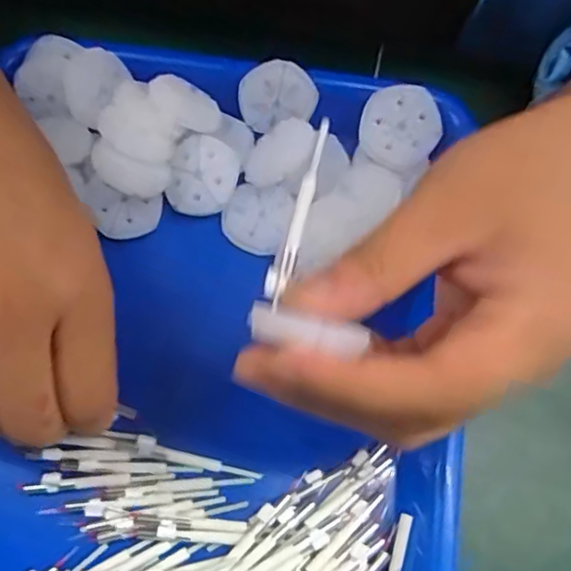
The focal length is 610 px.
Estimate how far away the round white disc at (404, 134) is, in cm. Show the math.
Endpoints: (399, 84), (399, 174)
Physical span ≈ 4.4 cm
Span in pixels = 174 − 84 = 90 px
Distance from the camera = focal length × physical span / span in pixels = 610 × 4.4 / 90 = 29.8 cm
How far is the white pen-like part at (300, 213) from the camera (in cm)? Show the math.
Endpoints: (329, 119), (266, 300)
Physical span ≈ 6.1 cm
Span in pixels = √((329 − 266)² + (300 − 119)²) = 192 px
Distance from the camera = focal length × physical span / span in pixels = 610 × 6.1 / 192 = 19.4 cm
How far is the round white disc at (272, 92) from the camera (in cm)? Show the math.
Endpoints: (236, 97), (318, 97)
Physical span ≈ 4.1 cm
Span in pixels = 318 − 236 = 82 px
Distance from the camera = focal length × physical span / span in pixels = 610 × 4.1 / 82 = 30.5 cm
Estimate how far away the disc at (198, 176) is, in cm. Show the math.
Endpoints: (201, 134), (201, 217)
Physical span ≈ 4.1 cm
Span in pixels = 217 − 134 = 83 px
Distance from the camera = focal length × physical span / span in pixels = 610 × 4.1 / 83 = 30.1 cm
